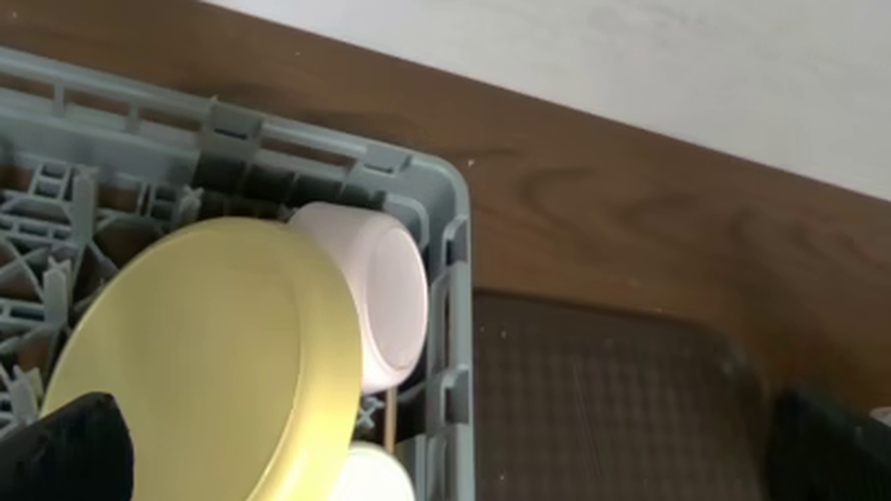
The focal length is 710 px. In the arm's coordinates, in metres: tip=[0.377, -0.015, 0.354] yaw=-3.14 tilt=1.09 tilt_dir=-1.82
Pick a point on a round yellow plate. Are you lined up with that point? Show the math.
Round yellow plate: at (217, 335)
Going straight down, the gripper lands: below the picture
Gap right in the picture ≈ 0.002 m
Gap up in the picture ≈ 0.088 m
Picture right, in the arm's axes = (cos(yaw), sin(yaw)) = (cos(-3.14), sin(-3.14)) = (-1.000, -0.002)
Picture up, in the arm's axes = (-sin(yaw), cos(yaw)) = (0.002, -1.000)
Move = gap right · picture right + gap up · picture up = 0.002 · (-1.000, -0.002) + 0.088 · (0.002, -1.000) = (-0.002, -0.088) m
New position = tip + move = (0.377, -0.015) + (-0.002, -0.088) = (0.375, -0.103) m
Distance to move = √((-0.002)² + (-0.088)²) = 0.088 m
Lined up (within 0.02 m)? 0.088 ≥ 0.02, so no
